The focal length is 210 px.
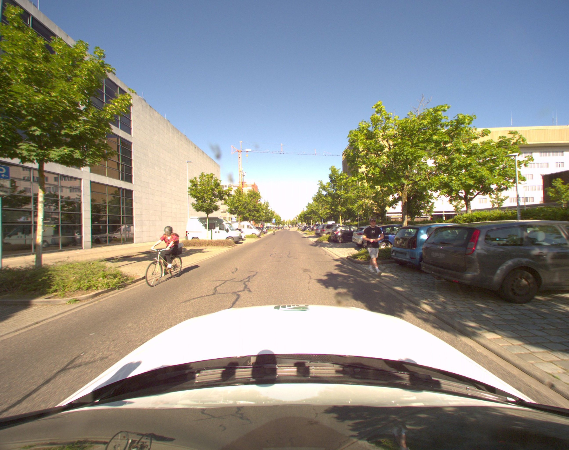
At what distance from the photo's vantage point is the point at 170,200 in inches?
1105

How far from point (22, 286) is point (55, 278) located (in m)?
0.77

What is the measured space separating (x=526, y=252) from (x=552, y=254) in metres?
0.46

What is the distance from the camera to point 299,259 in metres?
9.61

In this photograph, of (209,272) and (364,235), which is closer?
(364,235)

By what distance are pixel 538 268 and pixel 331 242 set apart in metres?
15.0

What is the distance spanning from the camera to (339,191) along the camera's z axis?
755 inches

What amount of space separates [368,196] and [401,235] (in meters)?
28.2

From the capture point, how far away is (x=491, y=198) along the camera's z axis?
32028mm

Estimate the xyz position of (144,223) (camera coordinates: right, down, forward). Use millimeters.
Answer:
(-15549, -15, 23000)

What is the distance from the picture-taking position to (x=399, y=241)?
7.21 meters

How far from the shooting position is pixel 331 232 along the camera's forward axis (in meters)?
20.8

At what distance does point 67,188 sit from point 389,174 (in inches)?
824

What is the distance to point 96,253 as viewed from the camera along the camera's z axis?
13218mm

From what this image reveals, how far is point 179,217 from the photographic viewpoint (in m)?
30.3

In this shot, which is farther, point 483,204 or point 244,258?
point 483,204

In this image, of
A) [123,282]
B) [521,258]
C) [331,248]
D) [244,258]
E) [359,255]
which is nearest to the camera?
[521,258]

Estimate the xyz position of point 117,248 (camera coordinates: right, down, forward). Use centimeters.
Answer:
(-1340, 191, 1667)

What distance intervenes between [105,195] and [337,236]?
2012 cm

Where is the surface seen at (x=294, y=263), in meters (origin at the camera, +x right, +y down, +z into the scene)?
(0.26, 1.60, 8.78)

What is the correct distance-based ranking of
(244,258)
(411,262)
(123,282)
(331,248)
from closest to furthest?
(123,282) → (411,262) → (244,258) → (331,248)

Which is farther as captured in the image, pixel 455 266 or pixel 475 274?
pixel 455 266

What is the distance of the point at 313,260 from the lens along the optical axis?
30.7ft
